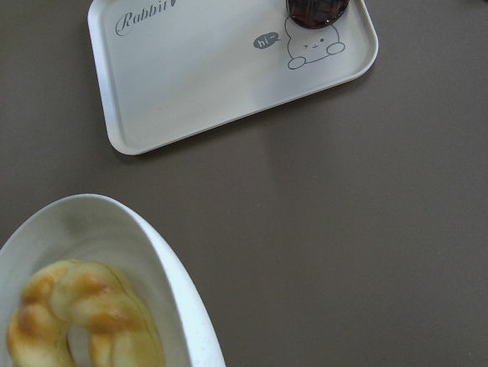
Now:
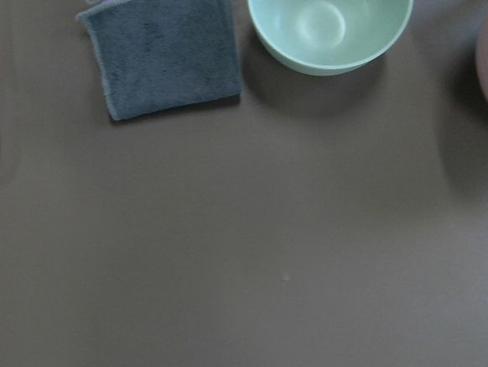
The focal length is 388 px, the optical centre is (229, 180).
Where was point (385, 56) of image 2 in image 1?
out of view
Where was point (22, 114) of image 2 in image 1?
[386, 14]
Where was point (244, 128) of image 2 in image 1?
out of view
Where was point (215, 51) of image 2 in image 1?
out of view
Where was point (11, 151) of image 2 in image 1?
[383, 48]
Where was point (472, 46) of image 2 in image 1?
out of view
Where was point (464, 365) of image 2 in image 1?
out of view
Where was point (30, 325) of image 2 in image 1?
[442, 201]
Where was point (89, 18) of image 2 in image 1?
out of view
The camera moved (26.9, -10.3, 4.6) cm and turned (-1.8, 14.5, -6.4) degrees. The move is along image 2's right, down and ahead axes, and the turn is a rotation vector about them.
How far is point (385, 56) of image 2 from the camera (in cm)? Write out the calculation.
In image 1: out of view, so can't triangulate
Estimated depth: about 36.3 cm
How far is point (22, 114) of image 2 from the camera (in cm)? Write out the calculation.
In image 1: (386, 14)
Lens distortion: small
With the camera's turn undone = (386, 14) rotated by (1.8, -14.5, 6.4) degrees = (298, 24)
Shift in x = 298 - 22 = 276 px
Pixels from centre = 298 - 229 = 69 px
Depth = (focal length * move right - pixels from centre * move ahead) / shift = (388 * 26.9 - 69 * 4.6) / 276 = (10437.2 - 317.4) / 276 = 10119.8 / 276 = 36.7 cm
